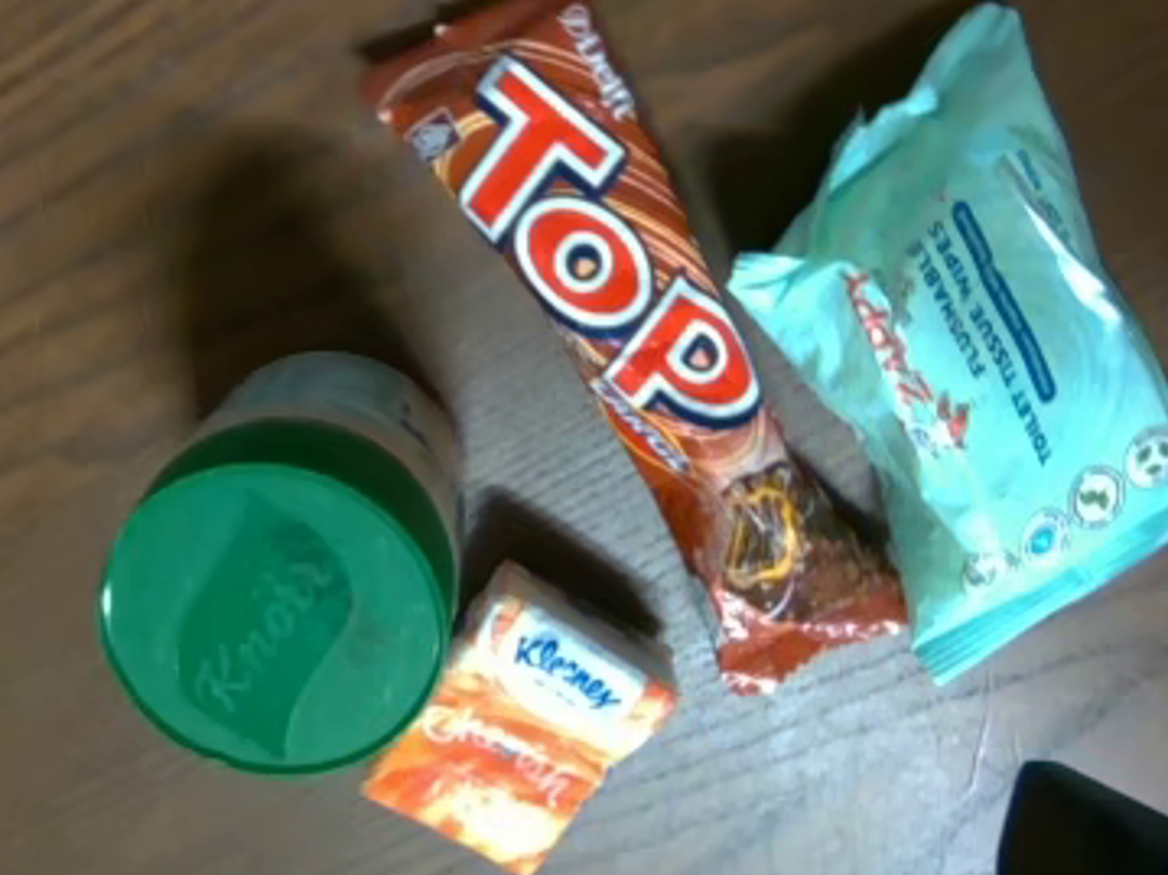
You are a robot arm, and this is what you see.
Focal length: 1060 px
The round can is roughly 6 cm across.
Judging from the image, the round can is about 9 cm long.
From the viewpoint of this photo, the round can is 19 cm away.
In terms of distance to the camera, between the orange wrapper seen at (557,697) and the packet seen at (941,307) the larger belongs to the orange wrapper.
